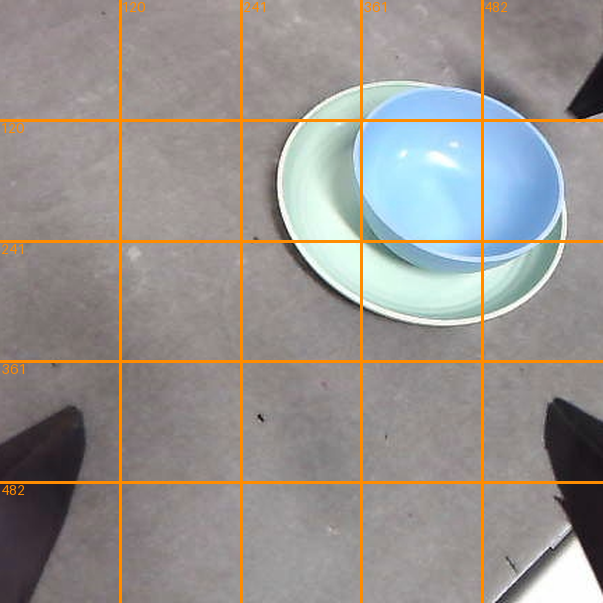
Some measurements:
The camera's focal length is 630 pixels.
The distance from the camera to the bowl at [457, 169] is 18.1 inches.
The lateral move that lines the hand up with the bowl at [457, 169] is 3.9 inches to the right.
